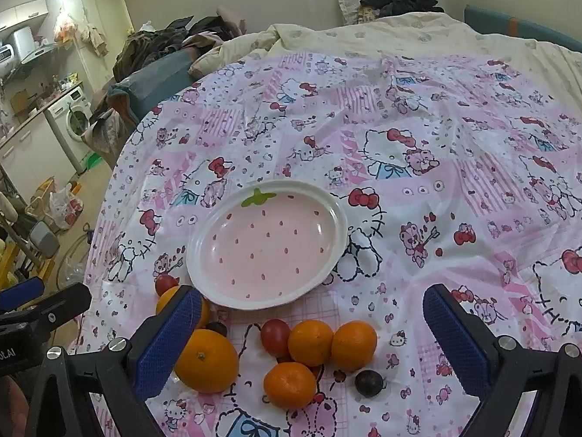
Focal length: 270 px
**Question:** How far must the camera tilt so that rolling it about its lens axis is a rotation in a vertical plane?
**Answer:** 47°

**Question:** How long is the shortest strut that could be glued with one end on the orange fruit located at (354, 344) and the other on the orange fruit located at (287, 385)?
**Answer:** 2.1 centimetres

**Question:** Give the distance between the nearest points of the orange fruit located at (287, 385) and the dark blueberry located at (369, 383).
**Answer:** 3.2 centimetres

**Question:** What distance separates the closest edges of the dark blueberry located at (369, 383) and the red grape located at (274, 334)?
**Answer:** 6.6 centimetres

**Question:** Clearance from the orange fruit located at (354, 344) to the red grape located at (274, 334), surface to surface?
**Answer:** 4.2 centimetres

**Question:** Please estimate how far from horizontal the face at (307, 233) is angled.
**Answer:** 7°

